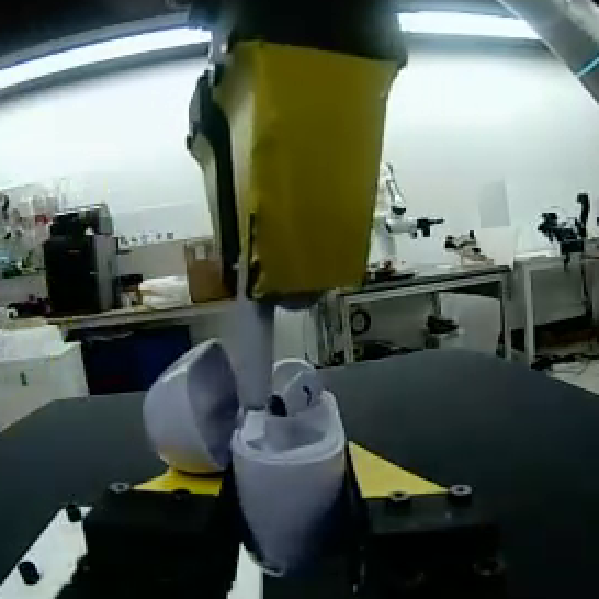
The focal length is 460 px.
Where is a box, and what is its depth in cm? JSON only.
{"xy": [200, 253], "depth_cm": 242.8}
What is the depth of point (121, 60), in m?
3.06
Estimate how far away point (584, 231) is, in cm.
261.6
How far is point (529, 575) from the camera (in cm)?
18.4
